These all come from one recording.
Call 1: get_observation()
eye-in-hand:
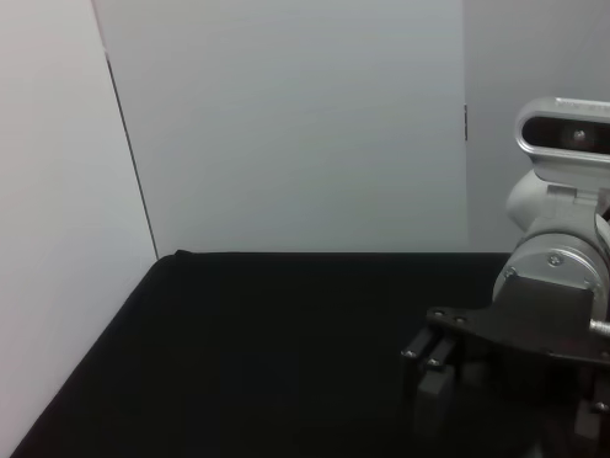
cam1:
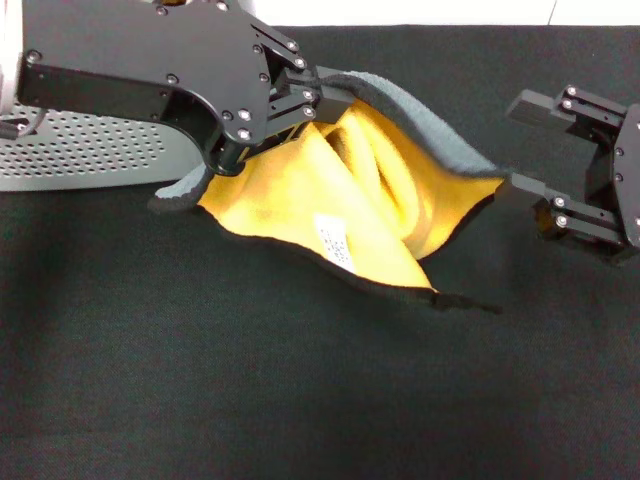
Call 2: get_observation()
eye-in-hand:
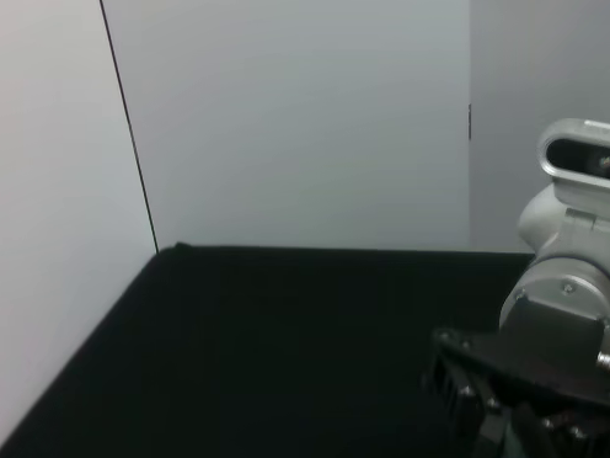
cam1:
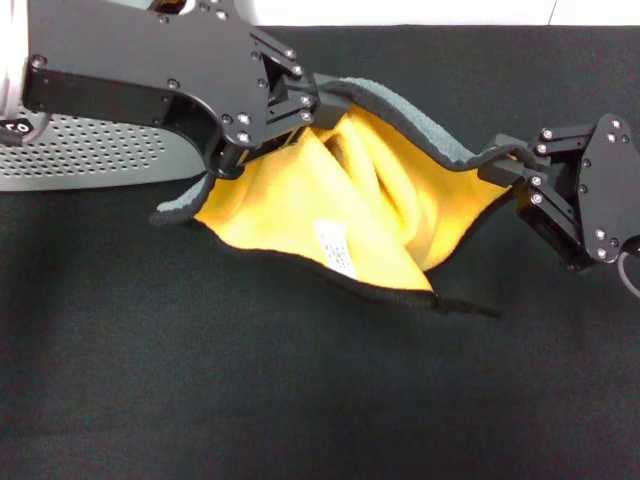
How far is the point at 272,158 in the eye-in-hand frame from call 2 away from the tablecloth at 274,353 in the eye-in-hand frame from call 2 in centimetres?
24.3
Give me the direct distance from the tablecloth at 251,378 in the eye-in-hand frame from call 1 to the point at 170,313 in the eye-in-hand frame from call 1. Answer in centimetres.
15.7
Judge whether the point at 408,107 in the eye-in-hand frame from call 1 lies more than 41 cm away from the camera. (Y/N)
Y
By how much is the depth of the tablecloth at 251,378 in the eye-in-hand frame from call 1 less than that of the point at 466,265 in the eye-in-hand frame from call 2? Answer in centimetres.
13.4
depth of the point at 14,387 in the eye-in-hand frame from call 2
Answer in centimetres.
67.6
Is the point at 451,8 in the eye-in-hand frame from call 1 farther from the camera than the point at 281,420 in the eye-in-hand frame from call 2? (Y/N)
Y
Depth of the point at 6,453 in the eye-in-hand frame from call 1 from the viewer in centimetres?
66.6
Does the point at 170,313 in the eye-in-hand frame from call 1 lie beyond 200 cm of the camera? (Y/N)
N
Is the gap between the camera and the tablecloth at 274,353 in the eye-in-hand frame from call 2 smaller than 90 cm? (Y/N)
Y
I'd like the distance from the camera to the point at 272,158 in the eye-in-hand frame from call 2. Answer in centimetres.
86.1
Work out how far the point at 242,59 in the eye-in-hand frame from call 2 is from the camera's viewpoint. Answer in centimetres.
81.1
